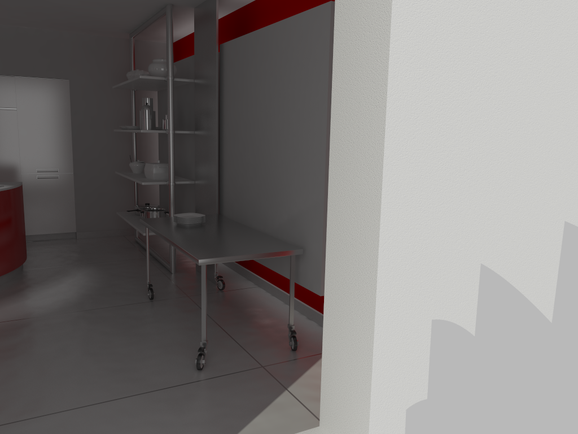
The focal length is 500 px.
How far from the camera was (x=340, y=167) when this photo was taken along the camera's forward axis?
5.69 feet

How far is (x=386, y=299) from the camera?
162 centimetres

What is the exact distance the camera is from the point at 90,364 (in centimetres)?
308

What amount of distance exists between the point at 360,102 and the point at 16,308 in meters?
3.57

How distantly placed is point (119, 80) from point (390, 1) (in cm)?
580

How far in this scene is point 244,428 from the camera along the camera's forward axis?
2.45 m

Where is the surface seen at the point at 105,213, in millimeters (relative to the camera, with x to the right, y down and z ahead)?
(-2462, -42, 6728)

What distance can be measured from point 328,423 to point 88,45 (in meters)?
5.94

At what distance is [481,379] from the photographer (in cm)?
192

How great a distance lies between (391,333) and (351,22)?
1.03 metres

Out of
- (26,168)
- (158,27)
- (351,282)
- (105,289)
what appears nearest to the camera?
(351,282)

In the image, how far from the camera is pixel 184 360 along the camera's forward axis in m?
3.16

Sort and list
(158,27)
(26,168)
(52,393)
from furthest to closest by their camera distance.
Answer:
(26,168) → (158,27) → (52,393)

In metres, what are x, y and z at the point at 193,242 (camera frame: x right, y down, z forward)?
(-0.65, 0.17, 3.40)

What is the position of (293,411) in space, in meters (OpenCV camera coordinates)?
(0.02, 1.01, 2.61)

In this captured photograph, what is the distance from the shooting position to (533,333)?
2041mm

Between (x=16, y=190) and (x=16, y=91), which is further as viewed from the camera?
(x=16, y=91)

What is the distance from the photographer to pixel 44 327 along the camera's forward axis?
3632 millimetres

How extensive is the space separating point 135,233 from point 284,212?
351 cm

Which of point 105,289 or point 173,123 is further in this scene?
point 173,123

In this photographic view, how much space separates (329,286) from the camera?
1.83 m

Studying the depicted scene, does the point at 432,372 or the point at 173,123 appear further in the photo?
the point at 173,123

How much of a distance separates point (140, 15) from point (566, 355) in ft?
16.0
